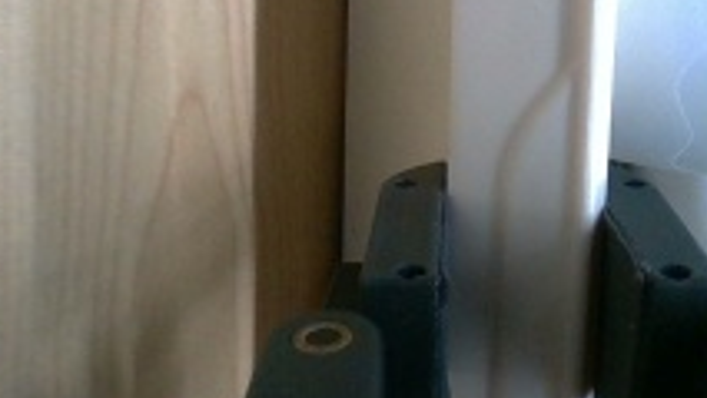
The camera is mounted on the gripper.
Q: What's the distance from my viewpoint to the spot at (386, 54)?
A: 4.4 inches.
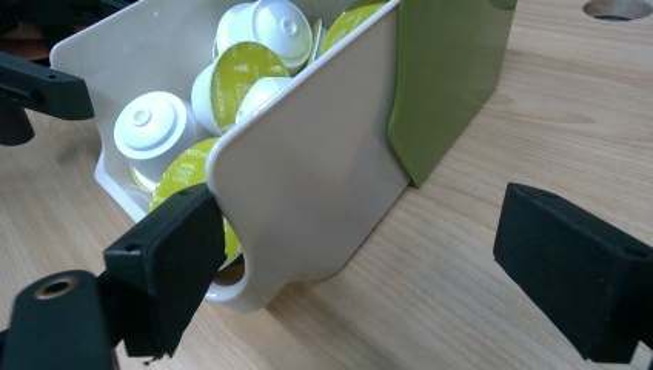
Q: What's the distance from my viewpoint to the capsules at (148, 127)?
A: 6.6 inches.
